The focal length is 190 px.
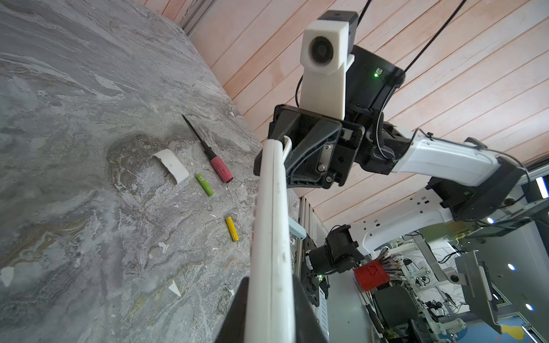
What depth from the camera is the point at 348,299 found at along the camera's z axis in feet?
2.169

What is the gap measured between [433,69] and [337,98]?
654 millimetres

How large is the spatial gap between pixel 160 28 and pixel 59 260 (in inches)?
21.97

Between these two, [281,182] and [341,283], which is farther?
[341,283]

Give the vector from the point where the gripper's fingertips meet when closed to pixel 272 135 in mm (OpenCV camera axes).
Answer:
(4, -87, 85)

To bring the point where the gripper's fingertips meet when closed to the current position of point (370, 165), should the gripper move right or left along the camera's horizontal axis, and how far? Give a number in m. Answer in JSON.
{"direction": "right", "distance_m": 0.155}

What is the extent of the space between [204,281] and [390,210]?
42.4cm

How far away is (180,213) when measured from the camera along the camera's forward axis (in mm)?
284

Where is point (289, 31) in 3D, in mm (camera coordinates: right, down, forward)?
(68, -447, 629)

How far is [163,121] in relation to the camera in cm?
34.8

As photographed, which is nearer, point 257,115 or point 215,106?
point 215,106

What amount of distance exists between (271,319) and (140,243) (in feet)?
0.730

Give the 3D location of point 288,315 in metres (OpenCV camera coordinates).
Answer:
(0.007, 0.042, 0.063)

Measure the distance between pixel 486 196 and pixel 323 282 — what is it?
1.332 feet

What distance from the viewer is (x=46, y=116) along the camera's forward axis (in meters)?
0.206

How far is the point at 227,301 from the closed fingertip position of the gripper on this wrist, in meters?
0.227

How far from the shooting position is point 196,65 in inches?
22.51

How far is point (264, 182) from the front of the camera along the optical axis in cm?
10.7

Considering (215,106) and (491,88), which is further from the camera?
(491,88)

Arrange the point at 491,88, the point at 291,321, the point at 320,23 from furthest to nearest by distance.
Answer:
1. the point at 491,88
2. the point at 320,23
3. the point at 291,321

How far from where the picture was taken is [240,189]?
17.66 inches

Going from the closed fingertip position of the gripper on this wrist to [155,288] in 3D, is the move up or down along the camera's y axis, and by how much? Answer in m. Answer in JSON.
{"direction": "down", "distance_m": 0.064}

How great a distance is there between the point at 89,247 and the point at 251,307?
208 millimetres

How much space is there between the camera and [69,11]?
29.5 cm

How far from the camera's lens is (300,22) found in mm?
615

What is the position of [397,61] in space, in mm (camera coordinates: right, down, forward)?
(409, -343, 609)

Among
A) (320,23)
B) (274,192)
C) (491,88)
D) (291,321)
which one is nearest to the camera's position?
(291,321)
